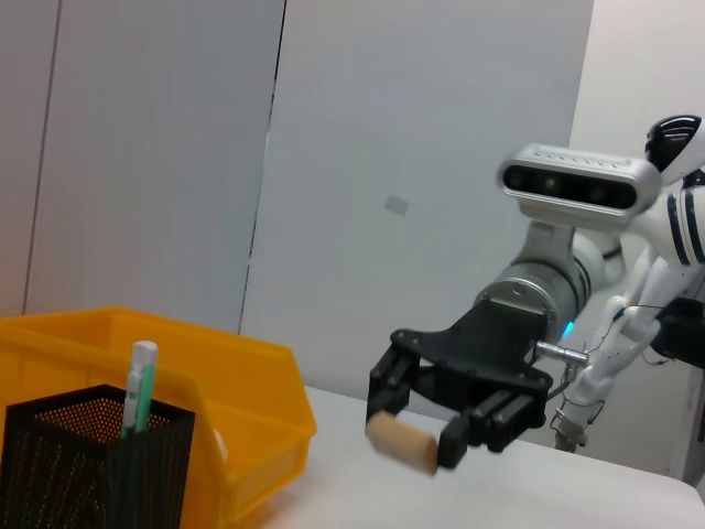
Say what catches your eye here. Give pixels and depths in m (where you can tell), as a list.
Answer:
- eraser [403, 442]
- pen holder [94, 459]: 0.335 m

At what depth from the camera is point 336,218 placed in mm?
930

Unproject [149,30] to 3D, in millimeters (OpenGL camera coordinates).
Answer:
(-194, 236, -671)

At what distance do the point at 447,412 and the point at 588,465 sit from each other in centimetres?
19.0

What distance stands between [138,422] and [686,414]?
1.985m

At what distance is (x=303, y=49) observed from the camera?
933mm

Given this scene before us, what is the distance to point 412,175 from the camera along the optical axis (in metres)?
0.901

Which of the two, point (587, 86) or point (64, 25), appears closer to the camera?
point (64, 25)

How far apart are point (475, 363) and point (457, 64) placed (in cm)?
56.8

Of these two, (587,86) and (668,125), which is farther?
(587,86)

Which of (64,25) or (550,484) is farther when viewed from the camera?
(550,484)

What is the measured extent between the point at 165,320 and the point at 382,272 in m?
0.379

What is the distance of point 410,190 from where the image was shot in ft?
2.962

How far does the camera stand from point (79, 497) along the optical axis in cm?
34.0

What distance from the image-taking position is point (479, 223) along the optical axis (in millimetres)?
882

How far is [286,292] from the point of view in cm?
95.2

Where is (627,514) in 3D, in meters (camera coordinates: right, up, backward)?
(0.269, -0.235, -0.645)

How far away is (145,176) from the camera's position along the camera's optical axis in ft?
2.307
